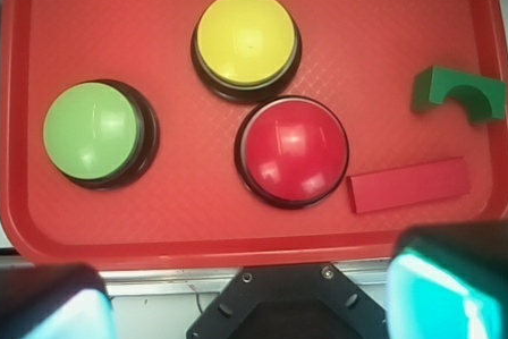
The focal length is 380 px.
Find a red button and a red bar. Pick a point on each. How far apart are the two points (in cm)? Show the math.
Red button: pixel (291, 149), depth ≈ 26.7 cm
Red bar: pixel (412, 184), depth ≈ 28.6 cm
Gap in the image plane ≈ 9.9 cm
Depth gap = 28.6 - 26.7 = 1.9 cm
Total distance = √(gap in the image plane² + depth gap²) = √(9.9² + 1.9²) = 10.1 cm
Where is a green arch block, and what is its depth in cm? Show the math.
Position in the image: (459, 92)
Opposite edges: (414, 86), (504, 104)
Size in the image = √((504 - 414)² + (104 - 86)²) = 92 px
Physical size ≈ 6.9 cm
Distance from the camera = focal length · physical size / size in the image = 380 · 6.9 / 92 = 28.5 cm
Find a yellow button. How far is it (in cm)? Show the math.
Position in the image: (246, 42)
Opposite edges: (196, 39), (296, 39)
Size in the image = 296 - 196 = 100 px
Physical size ≈ 7.1 cm
Distance from the camera = focal length · physical size / size in the image = 380 · 7.1 / 100 = 27.0 cm
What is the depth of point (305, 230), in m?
0.291
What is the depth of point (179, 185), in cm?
29.2
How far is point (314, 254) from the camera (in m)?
0.278
